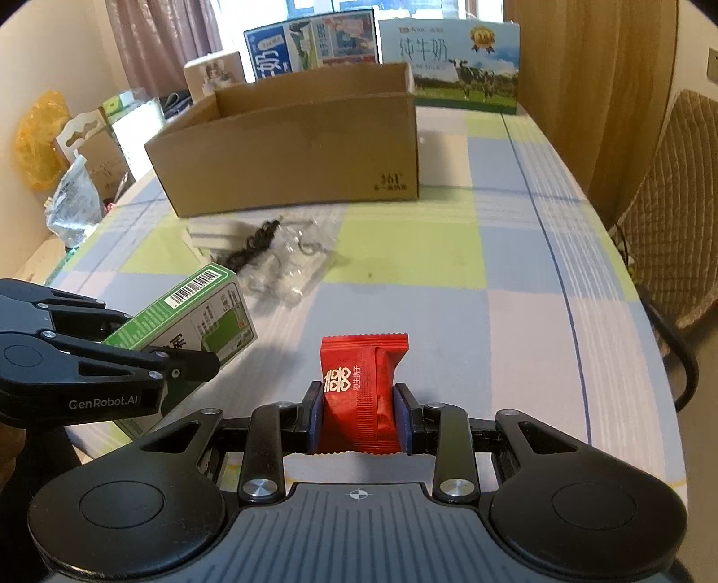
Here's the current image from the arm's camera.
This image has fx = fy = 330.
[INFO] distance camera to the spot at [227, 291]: 0.196 metres
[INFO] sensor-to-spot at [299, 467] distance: 0.199 metres
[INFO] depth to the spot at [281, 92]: 0.455 metres
